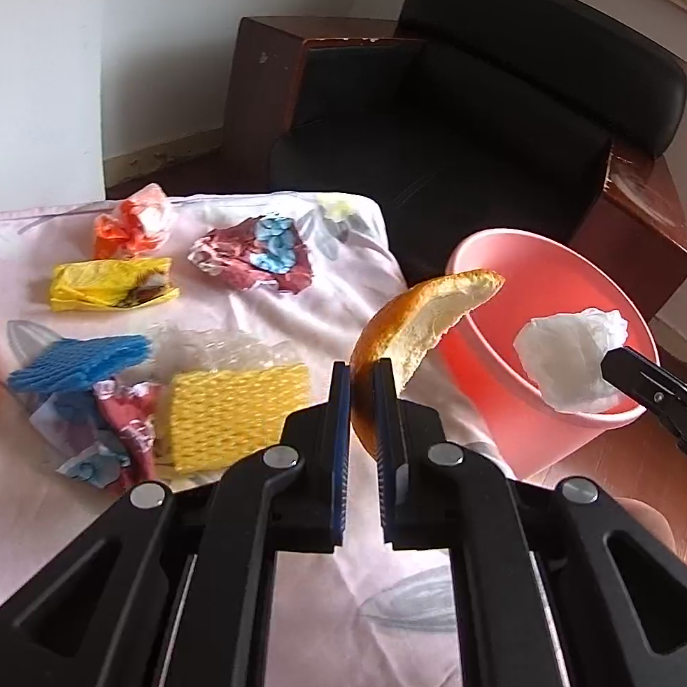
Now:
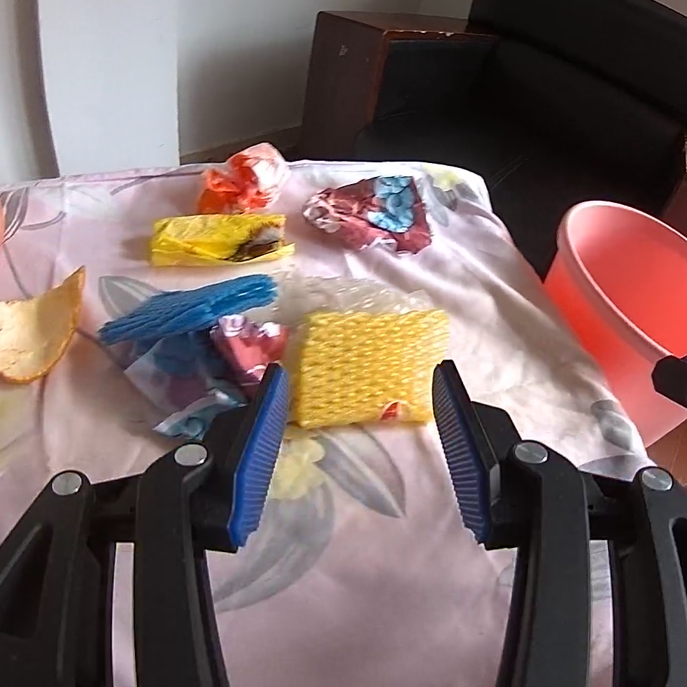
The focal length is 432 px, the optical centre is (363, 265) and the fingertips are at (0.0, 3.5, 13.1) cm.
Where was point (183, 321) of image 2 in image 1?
[69, 382]
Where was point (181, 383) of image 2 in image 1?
[76, 428]
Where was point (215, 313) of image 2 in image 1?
[96, 373]
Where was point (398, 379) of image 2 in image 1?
[262, 429]
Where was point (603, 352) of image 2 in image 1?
[479, 392]
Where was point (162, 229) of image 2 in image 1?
[60, 276]
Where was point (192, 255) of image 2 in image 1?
[85, 302]
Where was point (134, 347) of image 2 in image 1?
[36, 396]
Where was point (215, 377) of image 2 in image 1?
[100, 428]
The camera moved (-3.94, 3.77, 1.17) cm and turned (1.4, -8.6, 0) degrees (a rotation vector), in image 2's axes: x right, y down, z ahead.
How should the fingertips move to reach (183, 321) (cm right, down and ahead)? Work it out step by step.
Match in image 1: (69, 382)
Lens distortion: too large to triangulate
Estimated depth ~ 18.3 cm
Right of the camera ~ -8.2 cm
Down from the camera ~ 2.5 cm
Offset = (right, down, depth) - fingertips = (-8.2, 2.5, 18.3) - (0.0, 3.5, 13.1) = (-8.2, -1.0, 5.2) cm
Between the fingers? no
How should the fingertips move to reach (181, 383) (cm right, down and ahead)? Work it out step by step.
Match in image 1: (76, 428)
Lens distortion: too large to triangulate
Estimated depth ~ 19.8 cm
Right of the camera ~ -9.1 cm
Down from the camera ~ 5.9 cm
Offset = (right, down, depth) - fingertips = (-9.1, 5.9, 19.8) - (0.0, 3.5, 13.1) = (-9.1, 2.4, 6.7) cm
Between the fingers? no
